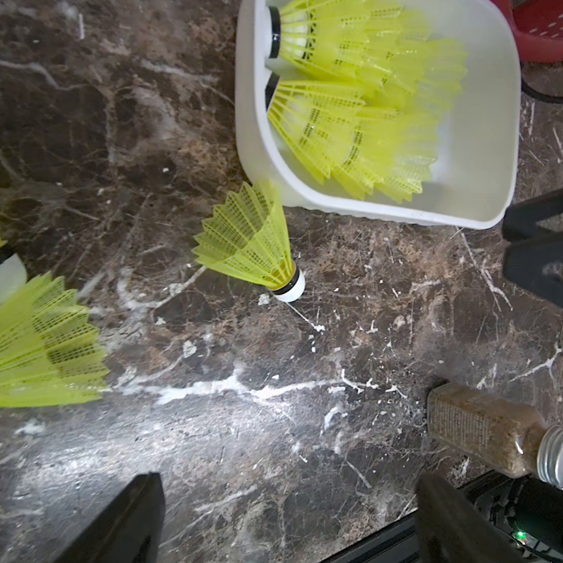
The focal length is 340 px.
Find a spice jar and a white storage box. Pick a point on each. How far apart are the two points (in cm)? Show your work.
Spice jar: pixel (500, 431), depth ≈ 28.9 cm
White storage box: pixel (466, 197), depth ≈ 32.3 cm
Offset across the image ≈ 19.6 cm
Depth offset = 32.3 - 28.9 = 3.4 cm
Total distance = √(offset across the image² + depth offset²) = √(19.6² + 3.4²) = 19.9 cm
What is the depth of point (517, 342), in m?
0.434
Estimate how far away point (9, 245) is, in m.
0.169
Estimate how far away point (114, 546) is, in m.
0.070
